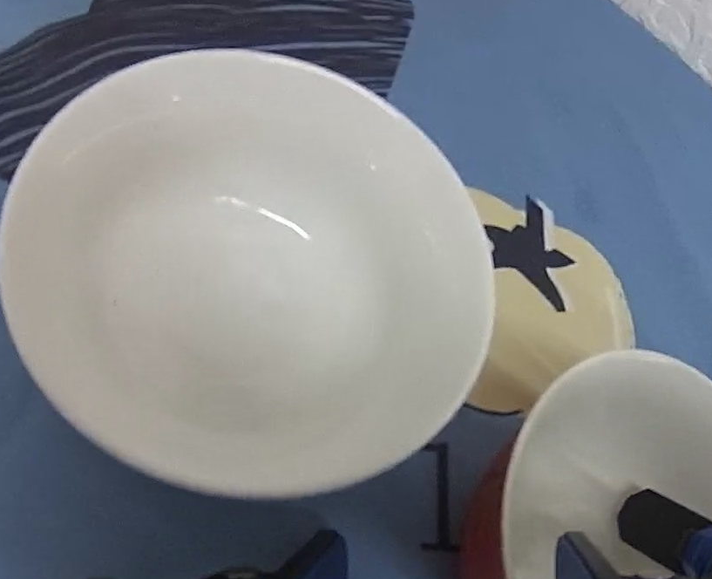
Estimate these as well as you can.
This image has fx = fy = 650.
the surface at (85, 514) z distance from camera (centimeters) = 14
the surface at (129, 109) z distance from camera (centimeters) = 15
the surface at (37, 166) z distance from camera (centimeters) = 13
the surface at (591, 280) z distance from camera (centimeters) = 25
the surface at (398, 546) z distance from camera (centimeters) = 17
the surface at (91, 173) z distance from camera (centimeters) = 14
